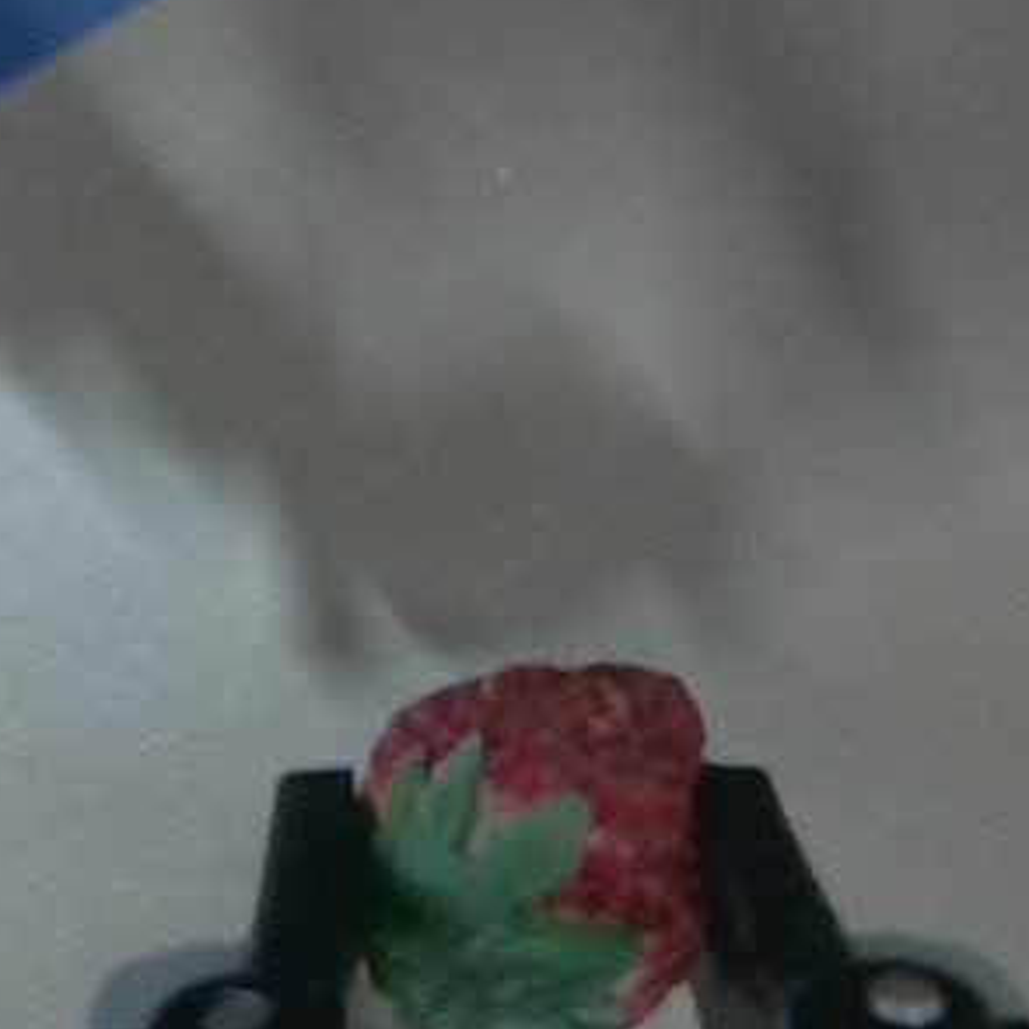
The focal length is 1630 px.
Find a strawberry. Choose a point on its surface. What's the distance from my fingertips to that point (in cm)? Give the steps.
Where the fingertips would meet: pixel (521, 870), depth ~ 16.0 cm
Strawberry: pixel (526, 789), depth ~ 13.3 cm
Forward = object depth - fingertip depth = 13.3 - 16.0 = -2.7 cm
Right of the fingertips ~ -0.2 cm
Down from the fingertips ~ -1.7 cm
Straight-line distance = sqrt(forward**2 + right**2 + down**2) = sqrt((-2.7)**2 + (-0.2)**2 + (-1.7)**2) = 3.2 cm
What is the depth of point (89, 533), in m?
0.155
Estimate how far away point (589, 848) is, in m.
0.130
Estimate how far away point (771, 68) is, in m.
0.143
